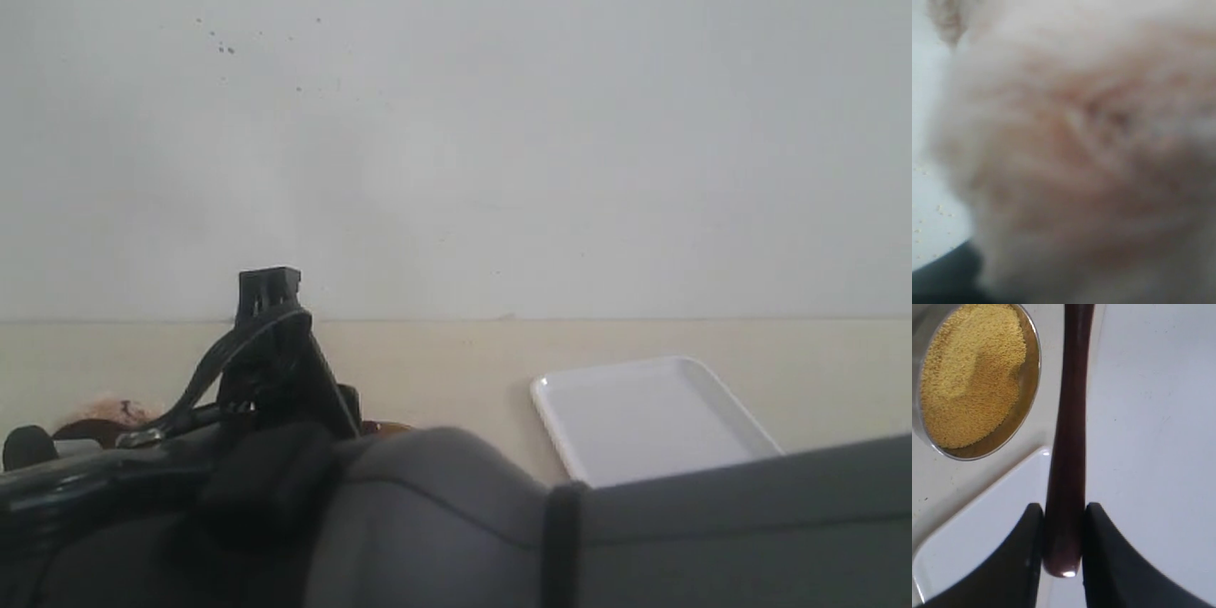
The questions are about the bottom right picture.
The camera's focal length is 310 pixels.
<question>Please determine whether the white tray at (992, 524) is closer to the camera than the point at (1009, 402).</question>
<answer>no</answer>
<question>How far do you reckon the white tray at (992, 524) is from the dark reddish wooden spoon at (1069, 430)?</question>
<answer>around 38.8 cm</answer>
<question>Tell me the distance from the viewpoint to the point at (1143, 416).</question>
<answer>around 53.5 cm</answer>
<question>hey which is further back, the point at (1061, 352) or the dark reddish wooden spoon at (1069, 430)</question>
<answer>the point at (1061, 352)</answer>
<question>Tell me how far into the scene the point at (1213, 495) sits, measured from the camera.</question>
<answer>around 51.2 cm</answer>
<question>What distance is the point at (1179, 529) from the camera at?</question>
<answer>around 56.7 cm</answer>
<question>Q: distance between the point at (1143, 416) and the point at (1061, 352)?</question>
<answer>around 18.1 cm</answer>
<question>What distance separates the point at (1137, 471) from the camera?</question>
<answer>around 57.7 cm</answer>
